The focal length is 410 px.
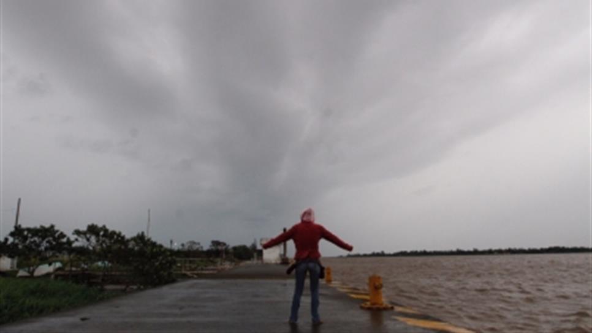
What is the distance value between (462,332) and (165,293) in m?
10.00

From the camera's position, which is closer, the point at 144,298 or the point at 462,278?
the point at 144,298

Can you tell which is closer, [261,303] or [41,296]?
[261,303]

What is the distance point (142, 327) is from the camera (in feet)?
22.4

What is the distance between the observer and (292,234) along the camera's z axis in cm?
720

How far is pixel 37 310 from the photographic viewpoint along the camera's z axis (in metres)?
13.5

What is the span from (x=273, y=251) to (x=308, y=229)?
190 feet

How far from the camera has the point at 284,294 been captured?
42.8 feet

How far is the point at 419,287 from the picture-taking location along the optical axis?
32.5 meters

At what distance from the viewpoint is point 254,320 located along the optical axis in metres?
7.64

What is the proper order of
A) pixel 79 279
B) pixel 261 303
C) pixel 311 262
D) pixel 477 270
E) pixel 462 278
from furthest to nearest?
1. pixel 477 270
2. pixel 462 278
3. pixel 79 279
4. pixel 261 303
5. pixel 311 262

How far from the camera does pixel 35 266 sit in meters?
28.6

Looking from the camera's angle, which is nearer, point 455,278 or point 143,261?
point 143,261

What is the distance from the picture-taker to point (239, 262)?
245 ft

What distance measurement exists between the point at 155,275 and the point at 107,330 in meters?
16.6

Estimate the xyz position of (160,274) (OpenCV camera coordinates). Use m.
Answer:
(-7.27, 5.79, 22.20)

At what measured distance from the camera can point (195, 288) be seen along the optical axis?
15758mm

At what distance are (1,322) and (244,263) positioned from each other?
194 ft

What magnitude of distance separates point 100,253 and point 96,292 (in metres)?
3.56

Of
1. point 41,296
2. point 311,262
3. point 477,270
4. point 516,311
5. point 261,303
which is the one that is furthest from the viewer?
point 477,270

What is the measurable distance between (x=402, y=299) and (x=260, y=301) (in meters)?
13.9

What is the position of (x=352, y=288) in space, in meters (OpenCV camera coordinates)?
(2.21, 4.80, 16.36)

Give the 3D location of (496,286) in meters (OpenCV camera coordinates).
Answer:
(16.75, 10.05, 34.62)
